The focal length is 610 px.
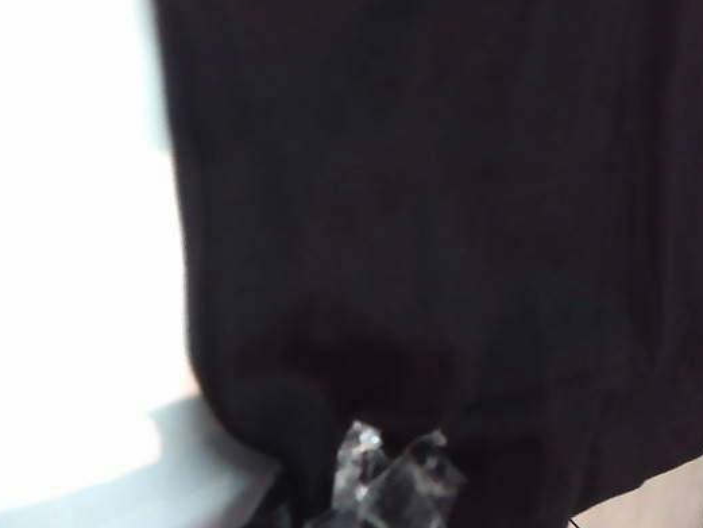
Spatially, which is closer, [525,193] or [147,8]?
[147,8]

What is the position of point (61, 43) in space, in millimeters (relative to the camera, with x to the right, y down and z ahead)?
(-38, -29, 81)

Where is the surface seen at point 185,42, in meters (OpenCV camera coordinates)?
(-0.024, -0.032, 0.090)

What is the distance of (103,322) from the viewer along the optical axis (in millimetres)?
90

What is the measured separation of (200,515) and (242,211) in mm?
53

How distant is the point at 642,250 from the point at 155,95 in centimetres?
15.6

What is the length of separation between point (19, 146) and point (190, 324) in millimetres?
35

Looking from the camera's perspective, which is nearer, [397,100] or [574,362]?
[397,100]

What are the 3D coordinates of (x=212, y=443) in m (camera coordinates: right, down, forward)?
(-0.023, 0.030, 0.105)

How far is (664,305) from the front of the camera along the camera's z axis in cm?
19.3

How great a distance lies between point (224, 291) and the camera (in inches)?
3.91

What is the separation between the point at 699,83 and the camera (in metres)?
0.196

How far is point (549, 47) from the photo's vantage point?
5.71 inches

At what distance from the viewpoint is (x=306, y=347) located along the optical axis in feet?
0.363

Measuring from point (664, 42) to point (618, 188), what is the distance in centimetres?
4.6

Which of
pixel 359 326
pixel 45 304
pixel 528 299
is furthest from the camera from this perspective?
pixel 528 299

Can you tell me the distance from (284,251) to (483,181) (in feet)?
0.183

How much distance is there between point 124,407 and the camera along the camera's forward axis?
0.308 feet

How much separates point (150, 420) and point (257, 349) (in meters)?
0.020

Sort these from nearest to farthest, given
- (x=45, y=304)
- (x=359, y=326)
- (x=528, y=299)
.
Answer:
(x=45, y=304), (x=359, y=326), (x=528, y=299)

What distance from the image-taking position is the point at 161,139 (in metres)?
0.090

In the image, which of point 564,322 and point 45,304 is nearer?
point 45,304

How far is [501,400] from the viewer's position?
0.501 feet
